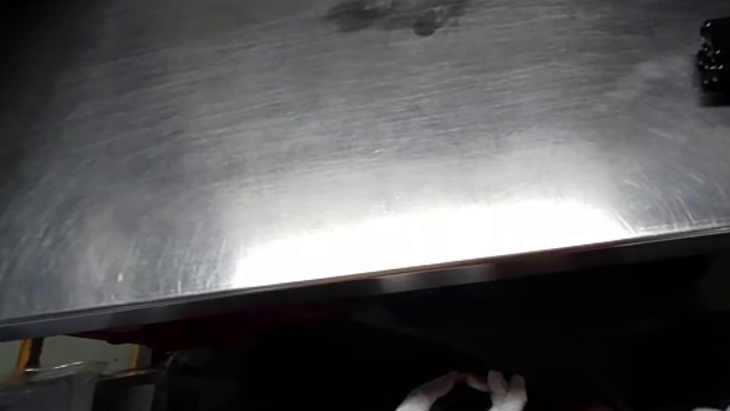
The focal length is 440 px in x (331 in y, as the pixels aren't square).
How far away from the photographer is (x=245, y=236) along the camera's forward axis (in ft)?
0.745

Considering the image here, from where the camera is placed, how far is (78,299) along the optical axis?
0.784 feet

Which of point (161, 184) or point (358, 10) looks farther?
point (358, 10)

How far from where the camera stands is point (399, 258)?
0.633 ft

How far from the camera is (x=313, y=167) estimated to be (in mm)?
243

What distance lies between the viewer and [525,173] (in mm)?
200

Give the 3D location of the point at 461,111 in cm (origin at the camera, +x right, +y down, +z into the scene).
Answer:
(5.1, -6.4, 23.8)

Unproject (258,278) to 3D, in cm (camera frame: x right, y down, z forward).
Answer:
(-4.7, 4.4, 21.0)

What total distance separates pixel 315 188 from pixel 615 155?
14.4 cm

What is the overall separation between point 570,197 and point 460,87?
0.107 meters

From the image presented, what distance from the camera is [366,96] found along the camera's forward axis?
0.267 metres

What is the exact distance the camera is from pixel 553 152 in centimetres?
20.2

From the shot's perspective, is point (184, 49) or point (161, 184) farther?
point (184, 49)

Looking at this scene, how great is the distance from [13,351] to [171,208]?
1487 mm

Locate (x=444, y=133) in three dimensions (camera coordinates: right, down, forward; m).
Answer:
(0.041, -0.047, 0.231)

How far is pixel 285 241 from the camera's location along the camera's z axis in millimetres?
218

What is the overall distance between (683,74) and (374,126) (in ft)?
0.519

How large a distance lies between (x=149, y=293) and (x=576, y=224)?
0.657 feet

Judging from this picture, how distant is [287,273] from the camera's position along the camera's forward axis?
0.679 ft

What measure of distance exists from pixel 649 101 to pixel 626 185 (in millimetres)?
64
